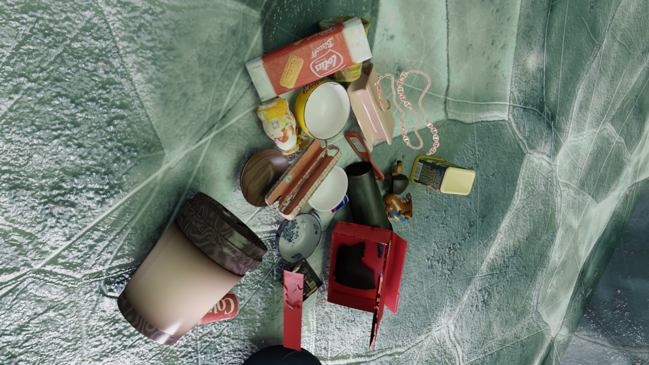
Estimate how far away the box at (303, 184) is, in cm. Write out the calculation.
Edge pixels: (334, 145), (279, 213)
Real size parallel to the image plane: about 17.7 cm
Apparent size = sqrt((334 - 279)^2 + (213 - 145)^2) = 87 px
Focal length: about 470 px
Distance from the camera = focal length * real size / apparent size = 470 * 17.7 / 87 = 95.6 cm
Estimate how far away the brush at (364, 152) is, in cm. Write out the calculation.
Edge pixels: (349, 131), (381, 181)
Real size parallel to the image plane: about 13.8 cm
Apparent size = sqrt((381 - 349)^2 + (181 - 131)^2) = 59 px
Distance from the camera = focal length * real size / apparent size = 470 * 13.8 / 59 = 109.9 cm
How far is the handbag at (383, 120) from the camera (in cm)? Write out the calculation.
Edge pixels: (347, 88), (429, 88)
Real size parallel to the image plane: about 17.4 cm
Apparent size = 429 - 347 = 82 px
Distance from the camera = focal length * real size / apparent size = 470 * 17.4 / 82 = 99.7 cm
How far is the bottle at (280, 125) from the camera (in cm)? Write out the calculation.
Edge pixels: (267, 100), (293, 153)
Real size parallel to the image plane: about 11.2 cm
Apparent size = sqrt((293 - 267)^2 + (153 - 100)^2) = 59 px
Distance from the camera = focal length * real size / apparent size = 470 * 11.2 / 59 = 89.2 cm
